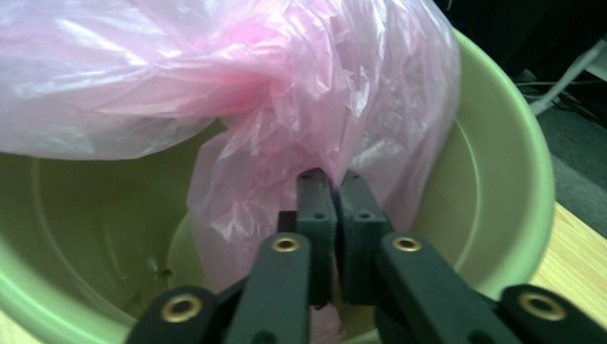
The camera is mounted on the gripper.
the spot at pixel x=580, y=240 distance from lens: 1.1 feet.
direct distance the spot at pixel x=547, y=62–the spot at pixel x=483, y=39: 1.3 feet.
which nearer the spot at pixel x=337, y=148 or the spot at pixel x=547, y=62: The spot at pixel x=337, y=148.
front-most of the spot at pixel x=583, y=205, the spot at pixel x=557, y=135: The spot at pixel x=583, y=205.
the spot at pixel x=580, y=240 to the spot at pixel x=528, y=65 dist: 5.6 feet.
